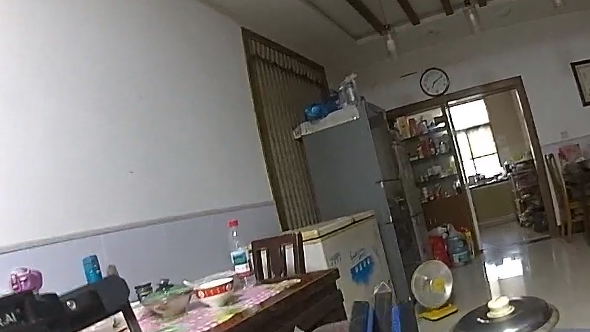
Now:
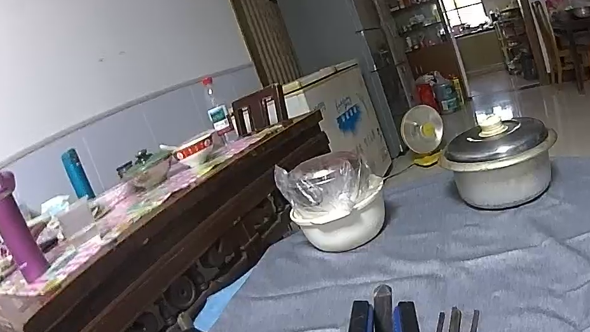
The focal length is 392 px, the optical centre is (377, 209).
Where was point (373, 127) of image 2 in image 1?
[385, 279]
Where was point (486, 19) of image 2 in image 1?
[500, 170]
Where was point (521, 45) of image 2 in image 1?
[533, 197]
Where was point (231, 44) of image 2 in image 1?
[255, 180]
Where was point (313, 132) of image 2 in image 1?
[329, 290]
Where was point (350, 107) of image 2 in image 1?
[364, 258]
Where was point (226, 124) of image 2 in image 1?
[247, 268]
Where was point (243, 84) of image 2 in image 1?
[262, 222]
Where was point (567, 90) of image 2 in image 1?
[576, 242]
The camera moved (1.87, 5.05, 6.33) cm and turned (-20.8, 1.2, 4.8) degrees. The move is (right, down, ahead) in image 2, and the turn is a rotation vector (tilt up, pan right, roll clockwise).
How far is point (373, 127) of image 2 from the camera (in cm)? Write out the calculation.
In image 1: (385, 279)
Lens distortion: small
With the camera's turn undone = (385, 279) rotated by (20.8, -1.2, -4.8) degrees = (377, 135)
Parallax in y = 135 − 127 = 8 px, too small to triangulate
Estimated depth ≈ 277.8 cm
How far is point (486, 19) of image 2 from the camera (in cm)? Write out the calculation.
In image 1: (500, 170)
Lens distortion: too large to triangulate
Estimated depth ≈ 440.4 cm
